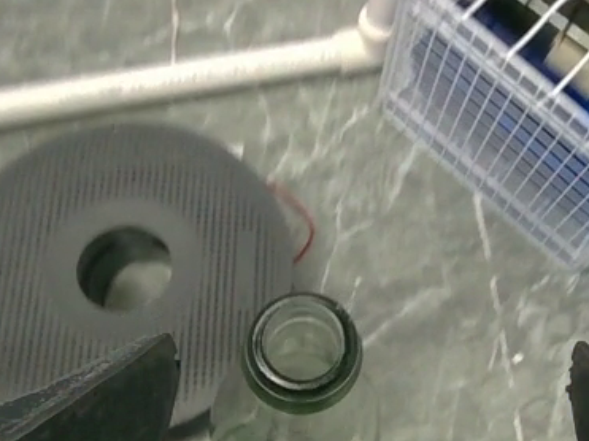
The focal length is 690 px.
[request] When you look at this picture and think about how far things are from the camera, which would you say is nearer, the spot at pixel [335, 260] or the spot at pixel [331, 375]?
[reply] The spot at pixel [331, 375]
[request] The spot at pixel [16, 248] — depth in centimetres?
[reply] 43.3 cm
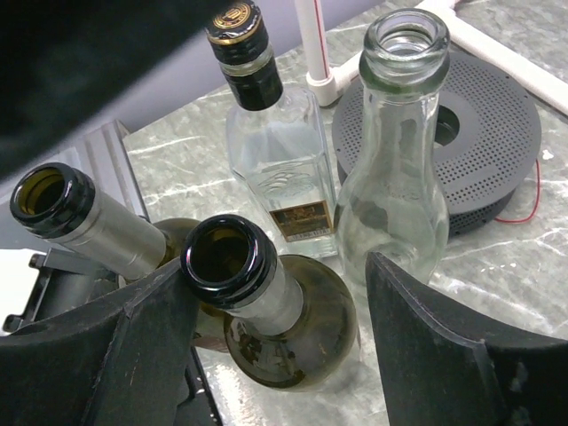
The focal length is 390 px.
[request] When you look at this picture and think about how far things are from the camera, which would you say is nearer, the spot at pixel [207, 234] or the spot at pixel [287, 157]?
[reply] The spot at pixel [207, 234]
[request] The spot at pixel [376, 89] — depth in centimetres?
[reply] 13.7 cm
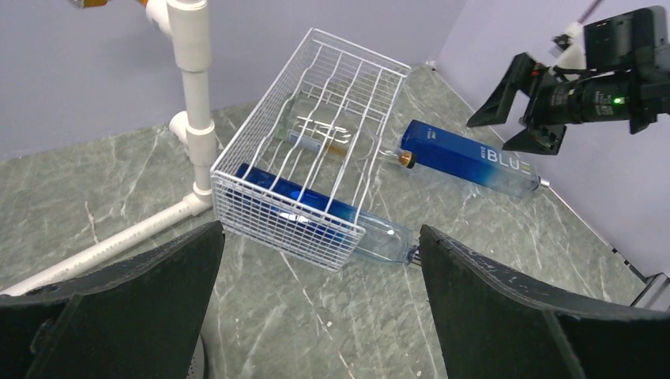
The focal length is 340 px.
[request] When you look at this picture and think about how far things are from the camera, which would you say is nearer, the spot at pixel [321, 76] or the spot at pixel [65, 71]?
[reply] The spot at pixel [65, 71]
[request] The spot at pixel [337, 77] — depth in centimetres?
[reply] 76.5 cm
